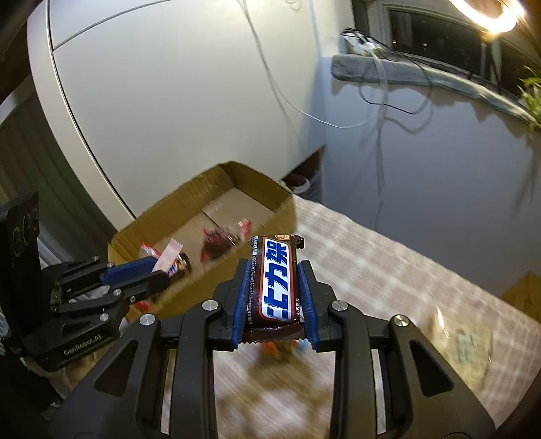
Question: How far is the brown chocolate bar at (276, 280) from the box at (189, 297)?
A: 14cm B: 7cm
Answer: A

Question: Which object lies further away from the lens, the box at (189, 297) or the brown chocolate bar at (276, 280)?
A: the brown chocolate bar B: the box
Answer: B

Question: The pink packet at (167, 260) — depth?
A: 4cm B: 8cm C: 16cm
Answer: C

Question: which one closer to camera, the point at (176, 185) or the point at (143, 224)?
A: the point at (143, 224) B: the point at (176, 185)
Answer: A

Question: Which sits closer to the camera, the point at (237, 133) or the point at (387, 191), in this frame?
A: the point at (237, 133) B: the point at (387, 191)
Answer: A

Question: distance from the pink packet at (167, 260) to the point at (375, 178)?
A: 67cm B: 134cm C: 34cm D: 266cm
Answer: A

